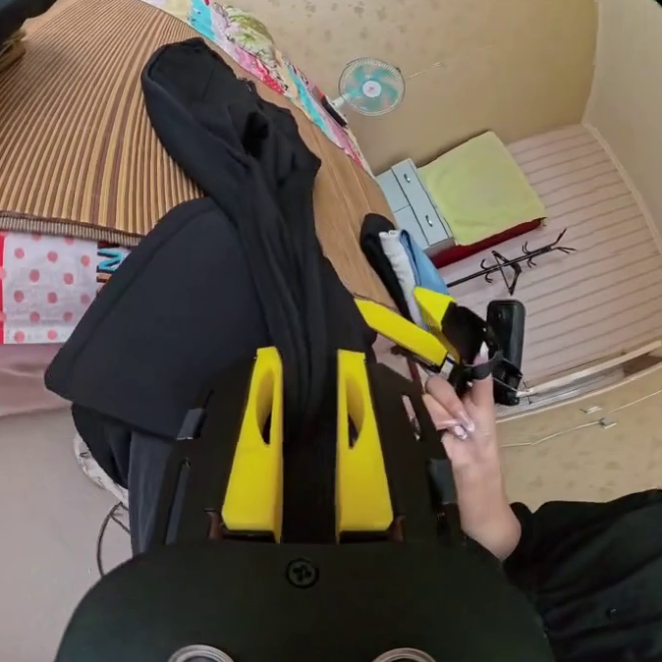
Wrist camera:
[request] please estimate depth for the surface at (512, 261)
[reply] about 6.8 ft
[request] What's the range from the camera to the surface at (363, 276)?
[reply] about 2.2 ft
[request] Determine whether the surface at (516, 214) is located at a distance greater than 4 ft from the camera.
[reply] yep
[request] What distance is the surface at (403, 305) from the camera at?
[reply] about 2.7 ft
